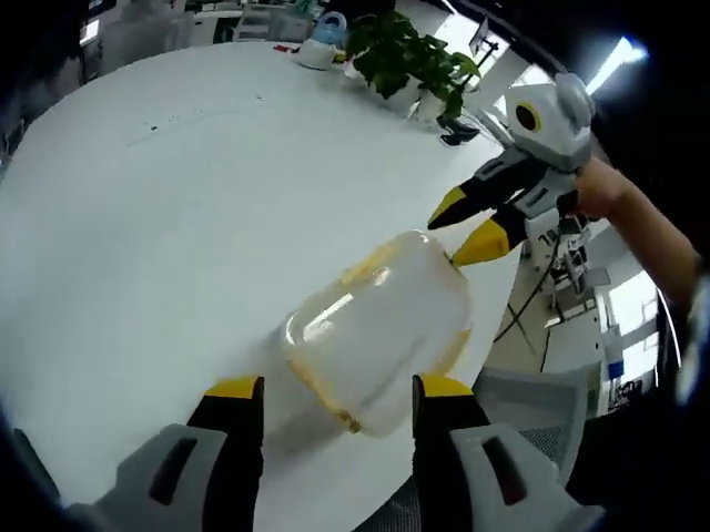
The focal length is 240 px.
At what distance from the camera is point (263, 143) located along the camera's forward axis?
290 millimetres

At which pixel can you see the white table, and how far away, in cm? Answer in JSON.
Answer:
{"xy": [166, 221], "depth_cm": 19.1}

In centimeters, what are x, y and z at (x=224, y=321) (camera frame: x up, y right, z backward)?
(-4.7, -10.9, -18.3)

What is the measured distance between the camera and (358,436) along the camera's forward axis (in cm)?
18.3

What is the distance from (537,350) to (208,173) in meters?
2.684

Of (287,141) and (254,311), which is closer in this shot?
(254,311)

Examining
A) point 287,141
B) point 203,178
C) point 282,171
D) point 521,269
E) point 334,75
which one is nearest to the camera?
point 203,178

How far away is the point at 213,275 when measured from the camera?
7.65 inches

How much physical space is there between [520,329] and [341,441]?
2192 mm

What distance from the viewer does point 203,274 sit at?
0.190 meters

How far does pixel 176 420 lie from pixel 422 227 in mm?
386

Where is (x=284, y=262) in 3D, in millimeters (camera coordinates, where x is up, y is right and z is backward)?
(6, -64, -231)

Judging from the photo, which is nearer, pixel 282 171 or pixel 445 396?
pixel 445 396

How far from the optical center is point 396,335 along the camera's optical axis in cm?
24.7

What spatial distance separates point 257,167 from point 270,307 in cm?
18.2

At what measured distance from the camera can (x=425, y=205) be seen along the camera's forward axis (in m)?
0.373

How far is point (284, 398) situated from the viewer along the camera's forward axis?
0.575 ft

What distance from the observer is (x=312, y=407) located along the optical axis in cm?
18.1
